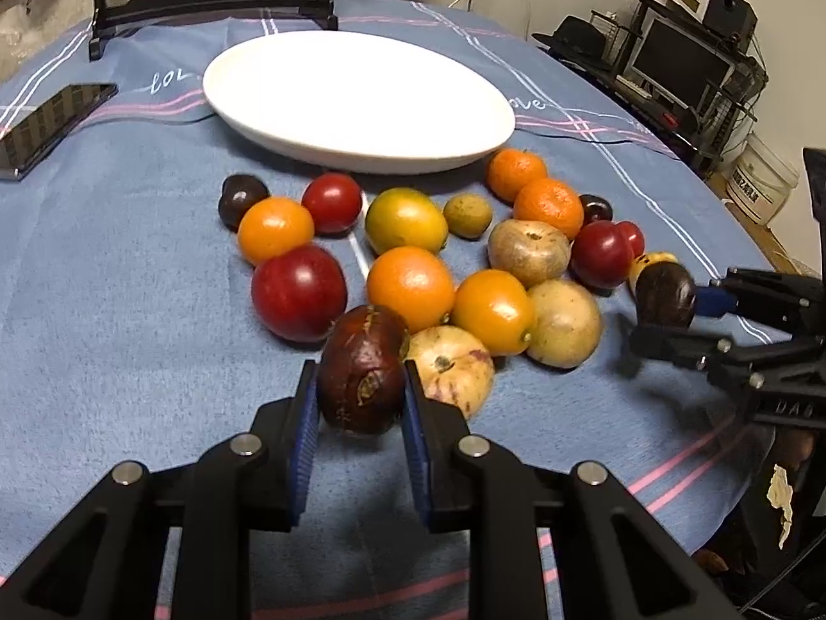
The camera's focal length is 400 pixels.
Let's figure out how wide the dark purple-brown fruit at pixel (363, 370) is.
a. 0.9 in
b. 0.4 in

a

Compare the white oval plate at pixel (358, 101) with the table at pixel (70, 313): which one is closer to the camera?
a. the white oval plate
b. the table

b

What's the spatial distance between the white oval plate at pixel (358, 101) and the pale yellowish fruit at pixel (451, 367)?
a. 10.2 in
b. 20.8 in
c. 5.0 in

a

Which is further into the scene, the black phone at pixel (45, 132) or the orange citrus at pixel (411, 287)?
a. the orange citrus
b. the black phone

b

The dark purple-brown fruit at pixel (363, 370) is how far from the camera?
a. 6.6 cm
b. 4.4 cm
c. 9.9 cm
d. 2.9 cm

c

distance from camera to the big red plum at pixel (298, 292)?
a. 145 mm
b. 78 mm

a

